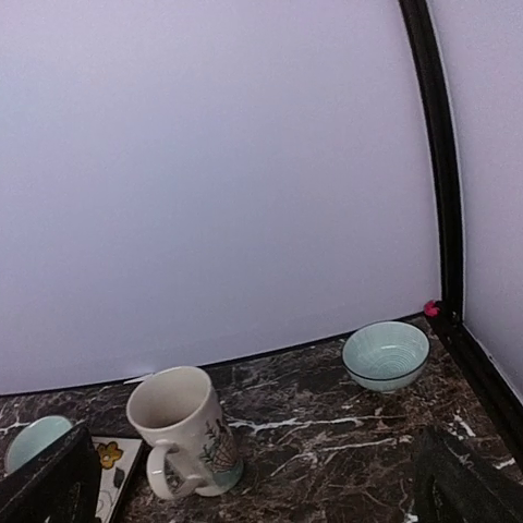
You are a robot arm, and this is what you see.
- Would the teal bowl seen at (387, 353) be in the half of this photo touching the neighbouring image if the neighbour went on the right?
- Yes
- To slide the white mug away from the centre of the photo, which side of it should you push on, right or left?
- Right
